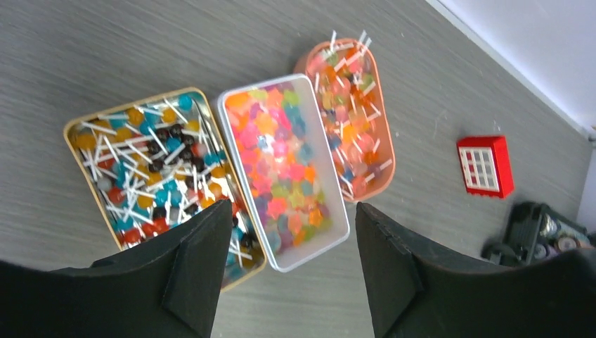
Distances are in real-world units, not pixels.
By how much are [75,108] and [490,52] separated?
0.63 meters

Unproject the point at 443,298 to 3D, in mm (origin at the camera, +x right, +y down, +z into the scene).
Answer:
(30, 26, 61)

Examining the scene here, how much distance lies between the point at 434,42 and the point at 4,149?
0.55m

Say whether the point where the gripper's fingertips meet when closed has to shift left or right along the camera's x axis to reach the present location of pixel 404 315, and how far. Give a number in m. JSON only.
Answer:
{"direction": "right", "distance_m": 0.032}

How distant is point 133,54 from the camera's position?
0.29 m

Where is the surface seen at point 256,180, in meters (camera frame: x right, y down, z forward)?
(-0.046, 0.011, 0.338)

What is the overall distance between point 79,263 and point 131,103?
6.18 inches

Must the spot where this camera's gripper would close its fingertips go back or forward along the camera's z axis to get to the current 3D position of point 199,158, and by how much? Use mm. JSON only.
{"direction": "forward", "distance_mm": 161}

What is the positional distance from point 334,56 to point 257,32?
9.3 cm

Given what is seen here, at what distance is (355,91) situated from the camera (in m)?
0.37

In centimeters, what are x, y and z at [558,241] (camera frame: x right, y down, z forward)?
(49.2, 13.2, 56.7)

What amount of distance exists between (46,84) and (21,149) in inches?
2.35

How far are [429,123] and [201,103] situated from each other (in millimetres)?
355

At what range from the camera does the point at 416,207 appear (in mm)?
481

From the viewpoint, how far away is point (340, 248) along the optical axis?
0.42 metres

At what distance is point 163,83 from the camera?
30.5cm

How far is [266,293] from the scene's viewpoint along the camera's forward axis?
372mm

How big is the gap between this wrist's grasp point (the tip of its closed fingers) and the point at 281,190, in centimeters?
20.2

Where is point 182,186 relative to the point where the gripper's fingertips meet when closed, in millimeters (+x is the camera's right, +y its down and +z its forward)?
(-113, -2, 155)

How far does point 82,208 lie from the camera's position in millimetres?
280

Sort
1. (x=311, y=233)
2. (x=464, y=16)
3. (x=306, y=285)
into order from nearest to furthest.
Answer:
1. (x=311, y=233)
2. (x=306, y=285)
3. (x=464, y=16)

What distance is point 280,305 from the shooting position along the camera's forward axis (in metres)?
0.38

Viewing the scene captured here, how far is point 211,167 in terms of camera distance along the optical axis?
31.7cm

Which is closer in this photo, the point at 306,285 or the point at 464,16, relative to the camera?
the point at 306,285

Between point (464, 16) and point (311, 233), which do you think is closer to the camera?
point (311, 233)

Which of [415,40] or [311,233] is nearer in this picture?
[311,233]

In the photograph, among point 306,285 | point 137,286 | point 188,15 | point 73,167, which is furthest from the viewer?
point 306,285
